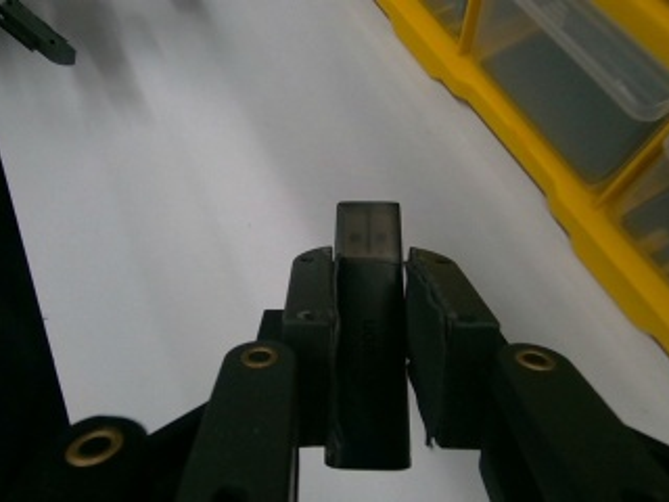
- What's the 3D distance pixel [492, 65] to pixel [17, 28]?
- about 27.5 centimeters
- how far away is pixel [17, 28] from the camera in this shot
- about 25.6 centimeters
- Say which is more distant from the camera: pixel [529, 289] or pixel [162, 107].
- pixel [162, 107]
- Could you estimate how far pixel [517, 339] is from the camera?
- about 23.6 centimeters
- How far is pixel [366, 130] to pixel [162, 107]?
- about 14.7 centimeters
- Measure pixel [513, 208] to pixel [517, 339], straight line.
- about 7.7 centimeters
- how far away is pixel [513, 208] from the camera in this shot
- about 26.5 centimeters
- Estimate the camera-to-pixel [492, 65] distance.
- about 26.4 centimeters
